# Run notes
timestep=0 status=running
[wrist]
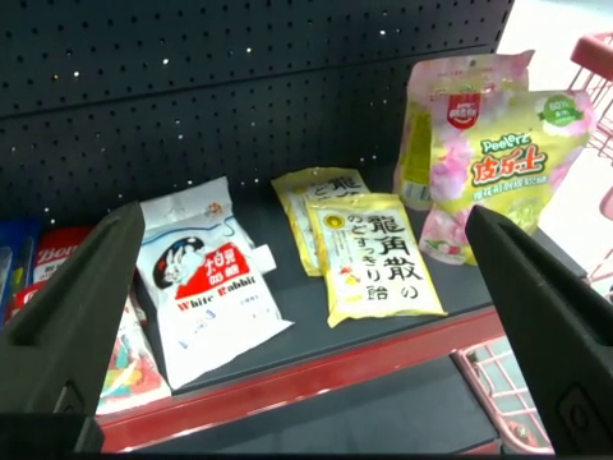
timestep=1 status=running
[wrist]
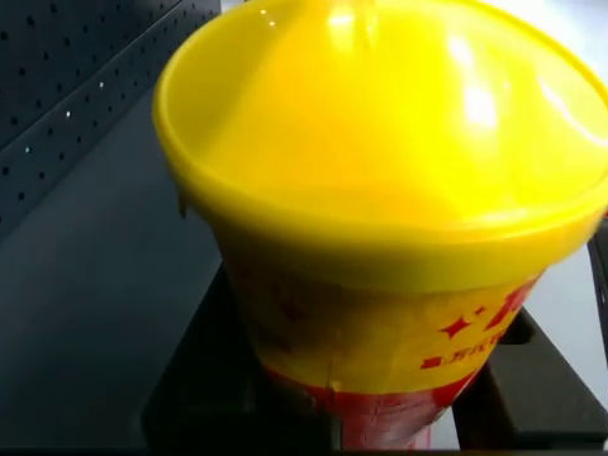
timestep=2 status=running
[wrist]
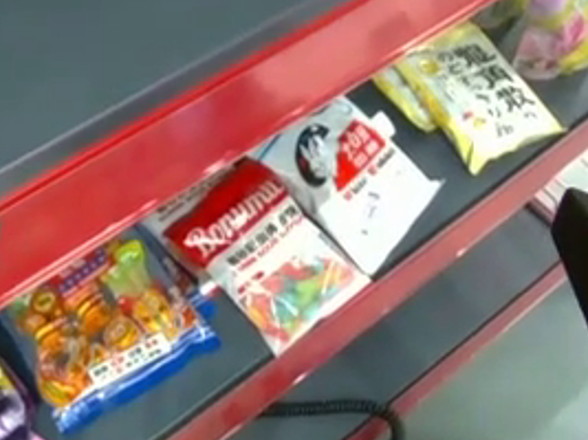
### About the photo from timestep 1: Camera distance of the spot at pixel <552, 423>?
6.2 cm

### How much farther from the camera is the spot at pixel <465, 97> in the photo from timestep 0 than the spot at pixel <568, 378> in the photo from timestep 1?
38.9 cm

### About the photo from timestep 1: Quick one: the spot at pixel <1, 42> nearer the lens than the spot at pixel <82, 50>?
Yes

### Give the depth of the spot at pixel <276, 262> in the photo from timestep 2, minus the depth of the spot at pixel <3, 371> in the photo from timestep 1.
46.5 cm

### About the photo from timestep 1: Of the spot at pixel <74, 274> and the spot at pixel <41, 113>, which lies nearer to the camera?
The spot at pixel <74, 274>

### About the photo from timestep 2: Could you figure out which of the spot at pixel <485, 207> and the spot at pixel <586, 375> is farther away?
The spot at pixel <586, 375>

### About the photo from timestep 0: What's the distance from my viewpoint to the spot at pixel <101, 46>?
44.7 cm

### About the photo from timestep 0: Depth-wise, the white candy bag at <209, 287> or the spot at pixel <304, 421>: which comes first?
The white candy bag at <209, 287>

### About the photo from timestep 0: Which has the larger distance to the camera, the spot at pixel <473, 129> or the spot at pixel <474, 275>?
The spot at pixel <474, 275>

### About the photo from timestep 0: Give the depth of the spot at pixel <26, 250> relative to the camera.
50.6 cm

